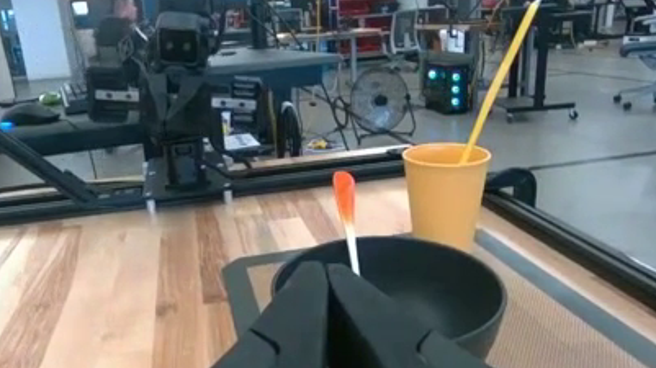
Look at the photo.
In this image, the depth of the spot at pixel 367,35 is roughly 496.8 centimetres.
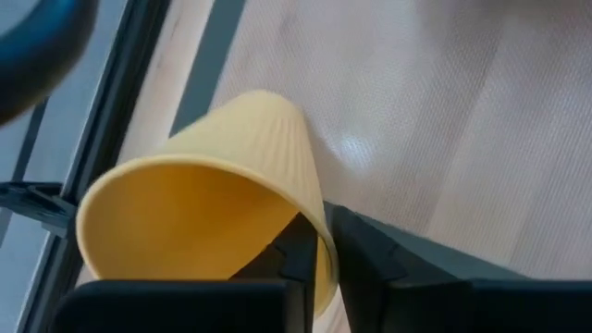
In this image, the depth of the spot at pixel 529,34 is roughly 15.9 centimetres.
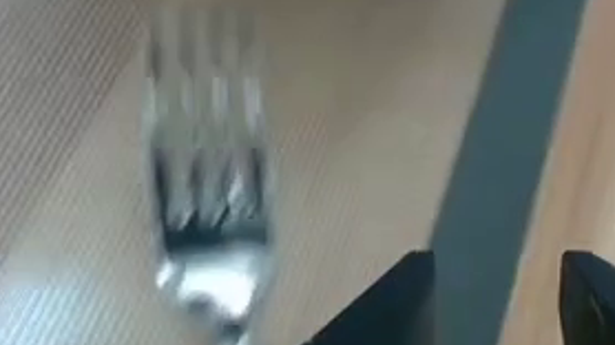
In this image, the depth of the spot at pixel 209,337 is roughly 16.2 centimetres.
